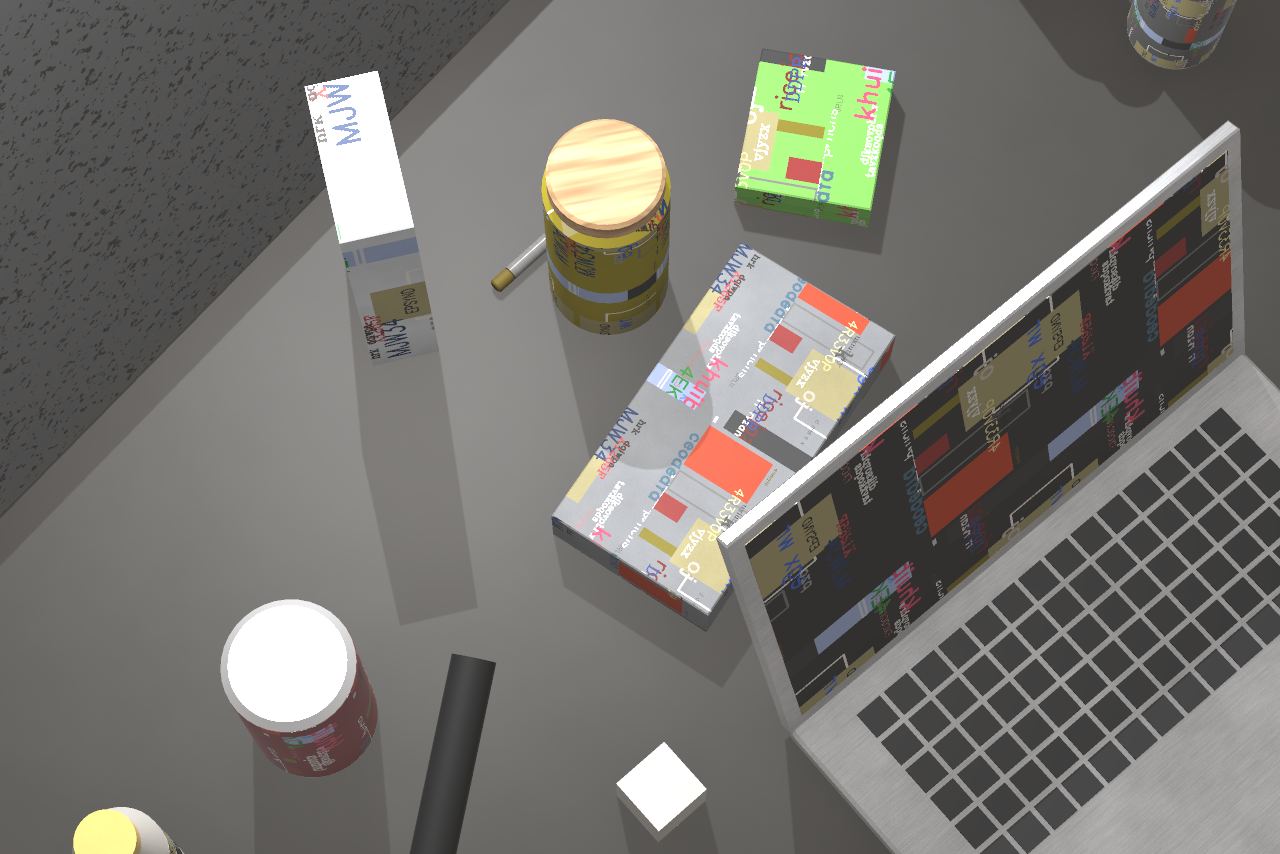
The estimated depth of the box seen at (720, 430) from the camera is 146cm.
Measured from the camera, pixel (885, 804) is 142cm away.
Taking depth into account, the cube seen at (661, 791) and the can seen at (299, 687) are 20cm apart.
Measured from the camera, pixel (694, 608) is 143cm away.
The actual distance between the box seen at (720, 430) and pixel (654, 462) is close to 4cm.
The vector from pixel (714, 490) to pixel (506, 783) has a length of 19cm.
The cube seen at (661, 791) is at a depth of 140cm.
